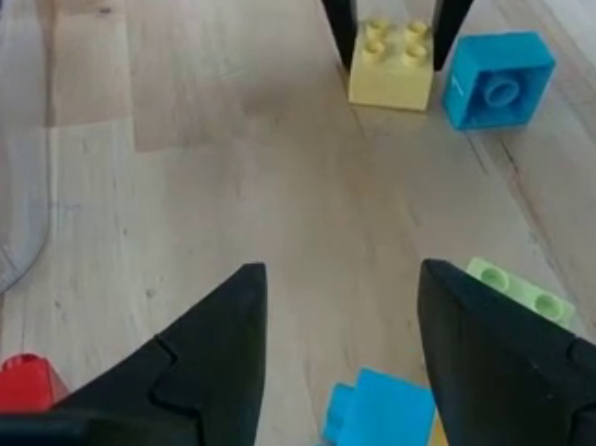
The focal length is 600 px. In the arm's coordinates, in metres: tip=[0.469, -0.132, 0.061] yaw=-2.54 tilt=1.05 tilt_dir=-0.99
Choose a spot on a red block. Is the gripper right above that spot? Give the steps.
Red block: pixel (23, 387)
Spot straight below the gripper: (320, 420)
Offset right in the image ~ -0.073 m
Offset up in the image ~ -0.003 m
Image right, in the arm's axes = (cos(yaw), sin(yaw)) = (cos(-2.54), sin(-2.54)) = (-0.824, -0.566)
Image up, in the arm's axes = (-sin(yaw), cos(yaw)) = (0.566, -0.824)
Move = offset right * image right + offset up * image up = -0.073 * (-0.824, -0.566) + (-0.003) * (0.566, -0.824) = (0.058, 0.044) m
Target = tip + move = (0.469, -0.132) + (0.058, 0.044) = (0.527, -0.088) m
Distance to move = sqrt(0.058**2 + 0.044**2) = 0.073 m
Lined up (within 0.02 m)? 0.073 >= 0.02, so no
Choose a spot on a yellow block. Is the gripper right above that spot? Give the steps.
Yellow block: pixel (392, 72)
Spot straight below the gripper: (320, 420)
Offset right in the image ~ 0.031 m
Offset up in the image ~ 0.128 m
Image right, in the arm's axes = (cos(yaw), sin(yaw)) = (cos(-2.54), sin(-2.54)) = (-0.824, -0.566)
Image up, in the arm's axes = (-sin(yaw), cos(yaw)) = (0.566, -0.824)
Move = offset right * image right + offset up * image up = 0.031 * (-0.824, -0.566) + 0.128 * (0.566, -0.824) = (0.047, -0.123) m
Target = tip + move = (0.469, -0.132) + (0.047, -0.123) = (0.516, -0.255) m
Distance to move = sqrt(0.047**2 + (-0.123)**2) = 0.132 m
Lined up (within 0.02 m)? 0.132 >= 0.02, so no
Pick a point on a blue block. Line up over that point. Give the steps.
Blue block: pixel (502, 63)
Spot straight below the gripper: (320, 420)
Offset right in the image ~ 0.068 m
Offset up in the image ~ 0.117 m
Image right, in the arm's axes = (cos(yaw), sin(yaw)) = (cos(-2.54), sin(-2.54)) = (-0.824, -0.566)
Image up, in the arm's axes = (-sin(yaw), cos(yaw)) = (0.566, -0.824)
Move = offset right * image right + offset up * image up = 0.068 * (-0.824, -0.566) + 0.117 * (0.566, -0.824) = (0.010, -0.135) m
Target = tip + move = (0.469, -0.132) + (0.010, -0.135) = (0.479, -0.267) m
Distance to move = sqrt(0.010**2 + (-0.135)**2) = 0.135 m
Lined up already (within 0.02 m)? 0.135 >= 0.02, so no
